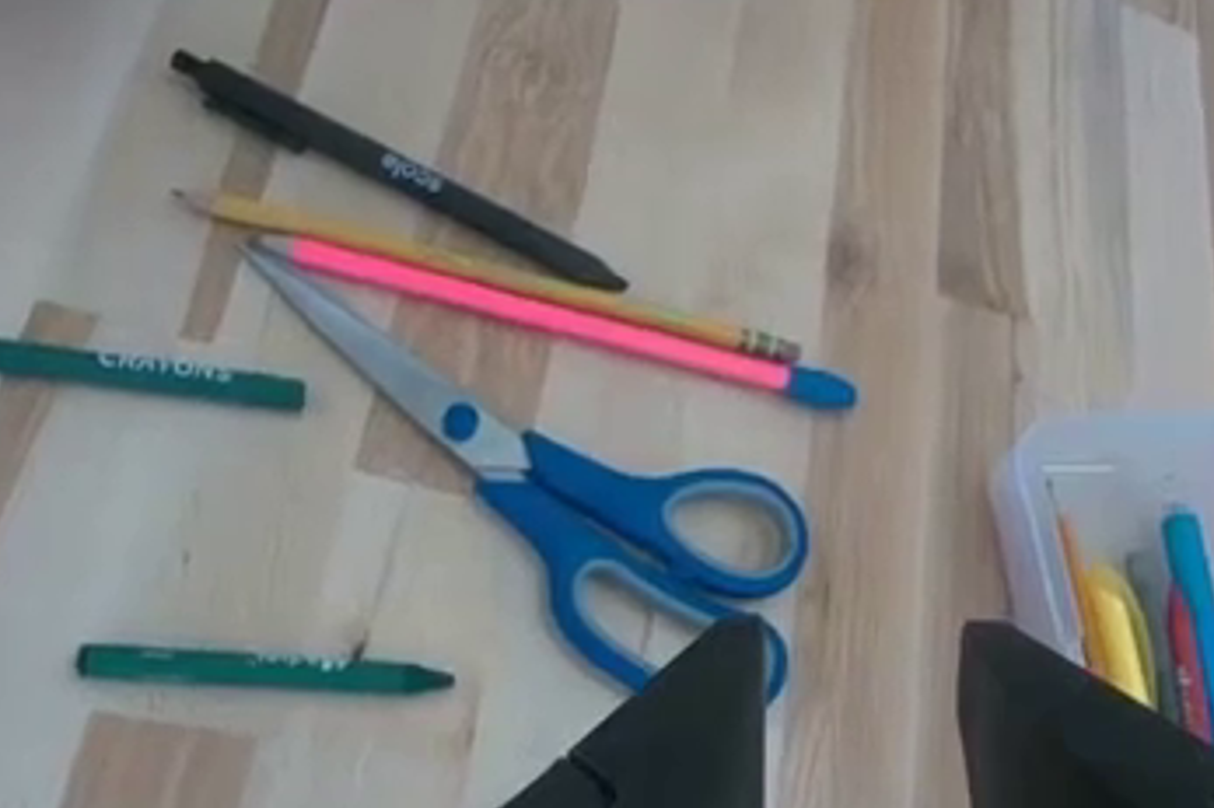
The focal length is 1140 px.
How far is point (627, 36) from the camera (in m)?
0.398
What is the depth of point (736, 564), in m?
0.344
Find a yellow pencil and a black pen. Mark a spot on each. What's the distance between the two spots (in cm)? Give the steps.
Yellow pencil: pixel (260, 215), depth ≈ 32.2 cm
Black pen: pixel (239, 96), depth ≈ 32.9 cm
Difference in the image plane ≈ 3.8 cm
Depth difference = 32.9 − 32.2 = 0.7 cm
Straight-line distance = √(difference in the image plane² + depth difference²) = √(3.8² + 0.7²) = 3.9 cm
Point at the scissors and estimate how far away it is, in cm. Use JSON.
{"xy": [589, 512], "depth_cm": 32.5}
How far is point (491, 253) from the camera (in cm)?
34.9
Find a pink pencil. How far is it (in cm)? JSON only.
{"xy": [799, 383], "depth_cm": 36.8}
